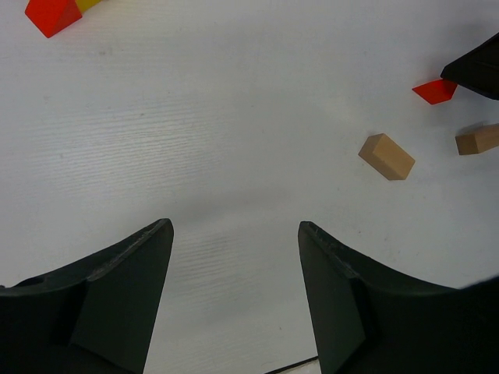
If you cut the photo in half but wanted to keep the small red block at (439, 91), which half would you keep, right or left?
right

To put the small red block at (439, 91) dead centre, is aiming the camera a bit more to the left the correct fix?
no

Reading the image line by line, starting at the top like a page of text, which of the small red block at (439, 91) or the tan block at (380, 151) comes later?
the tan block

